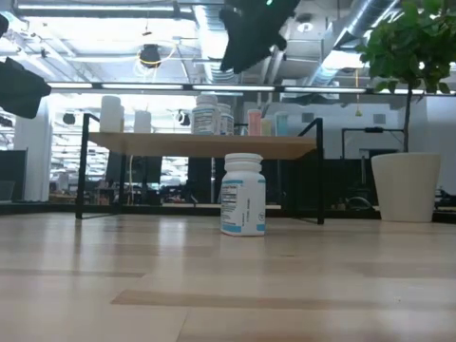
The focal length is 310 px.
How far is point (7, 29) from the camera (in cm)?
38.1
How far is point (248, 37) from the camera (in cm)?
45.5
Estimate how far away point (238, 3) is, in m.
0.51
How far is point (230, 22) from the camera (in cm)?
45.2
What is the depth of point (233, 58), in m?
0.52
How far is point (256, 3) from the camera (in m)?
0.50
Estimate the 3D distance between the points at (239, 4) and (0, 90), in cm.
37.0
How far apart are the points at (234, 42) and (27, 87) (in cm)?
31.5
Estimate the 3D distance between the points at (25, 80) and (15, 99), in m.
0.04
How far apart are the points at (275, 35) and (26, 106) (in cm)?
39.8
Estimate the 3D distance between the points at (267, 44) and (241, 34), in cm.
13.0
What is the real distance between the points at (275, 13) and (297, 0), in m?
0.04
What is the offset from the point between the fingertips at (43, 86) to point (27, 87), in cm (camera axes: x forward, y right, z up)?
-1.3, -1.0, -0.4
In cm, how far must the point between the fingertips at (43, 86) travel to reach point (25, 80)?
1.8
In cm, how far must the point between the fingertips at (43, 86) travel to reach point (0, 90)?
4.0
